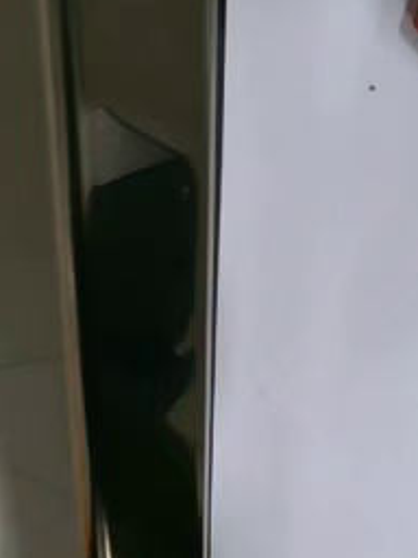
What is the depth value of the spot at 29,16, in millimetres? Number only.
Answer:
85
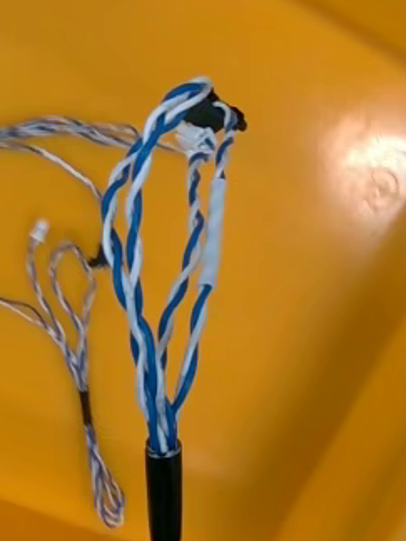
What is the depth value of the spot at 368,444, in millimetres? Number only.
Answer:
318
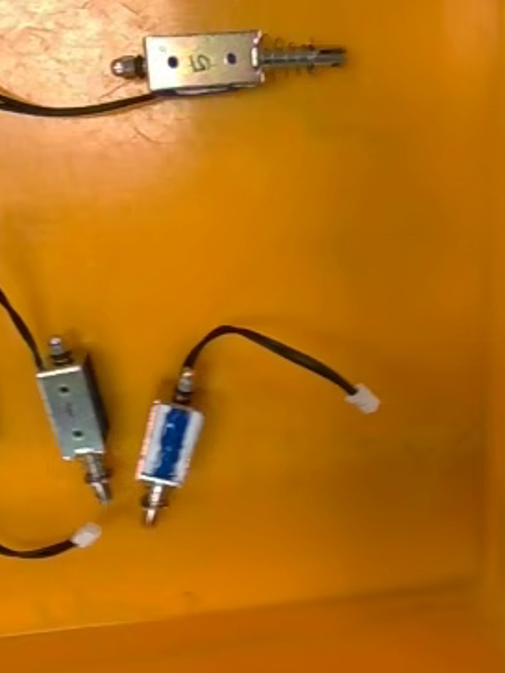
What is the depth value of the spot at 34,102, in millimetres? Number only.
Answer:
207
